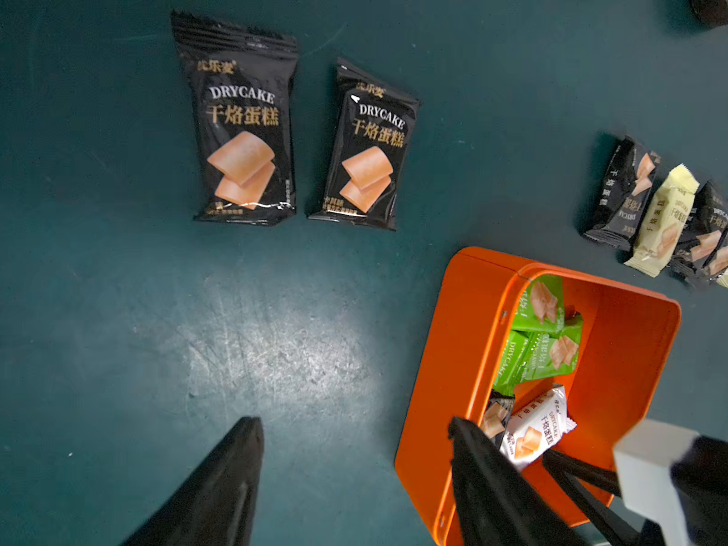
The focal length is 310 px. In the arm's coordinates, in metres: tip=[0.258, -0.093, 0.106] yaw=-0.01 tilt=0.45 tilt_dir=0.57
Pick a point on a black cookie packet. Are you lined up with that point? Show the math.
Black cookie packet: pixel (626, 186)
Going straight down, the gripper lands at: (297, 320)
Offset right in the image ≈ 0.262 m
Offset up in the image ≈ 0.073 m
Image right, in the arm's axes = (cos(yaw), sin(yaw)) = (cos(-0.01), sin(-0.01)) = (1.000, -0.010)
Image up, in the arm's axes = (-sin(yaw), cos(yaw)) = (0.010, 1.000)
Move = offset right × image right + offset up × image up = 0.262 × (1.000, -0.010) + 0.073 × (0.010, 1.000) = (0.263, 0.070) m
New position = tip + move = (0.258, -0.093) + (0.263, 0.070) = (0.521, -0.023) m
Length of the move = √(0.263² + 0.070²) = 0.272 m
Lined up (within 0.02 m)? 0.272 ≥ 0.02, so no
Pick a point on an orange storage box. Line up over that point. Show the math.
Orange storage box: pixel (629, 317)
Going straight down, the gripper lands at: (297, 320)
Offset right in the image ≈ 0.275 m
Offset up in the image ≈ -0.029 m
Image right, in the arm's axes = (cos(yaw), sin(yaw)) = (cos(-0.01), sin(-0.01)) = (1.000, -0.010)
Image up, in the arm's axes = (-sin(yaw), cos(yaw)) = (0.010, 1.000)
Move = offset right × image right + offset up × image up = 0.275 × (1.000, -0.010) + (-0.029) × (0.010, 1.000) = (0.275, -0.032) m
New position = tip + move = (0.258, -0.093) + (0.275, -0.032) = (0.533, -0.125) m
Length of the move = √(0.275² + (-0.032)²) = 0.277 m
Lined up already (within 0.02 m)? 0.277 ≥ 0.02, so no
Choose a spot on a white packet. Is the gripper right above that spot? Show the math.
White packet: pixel (538, 425)
Going straight down, the gripper lands at: (297, 320)
Offset right in the image ≈ 0.200 m
Offset up in the image ≈ -0.115 m
Image right, in the arm's axes = (cos(yaw), sin(yaw)) = (cos(-0.01), sin(-0.01)) = (1.000, -0.010)
Image up, in the arm's axes = (-sin(yaw), cos(yaw)) = (0.010, 1.000)
Move = offset right × image right + offset up × image up = 0.200 × (1.000, -0.010) + (-0.115) × (0.010, 1.000) = (0.199, -0.117) m
New position = tip + move = (0.258, -0.093) + (0.199, -0.117) = (0.457, -0.210) m
Length of the move = √(0.199² + (-0.117)²) = 0.231 m
Lined up (within 0.02 m)? 0.231 ≥ 0.02, so no
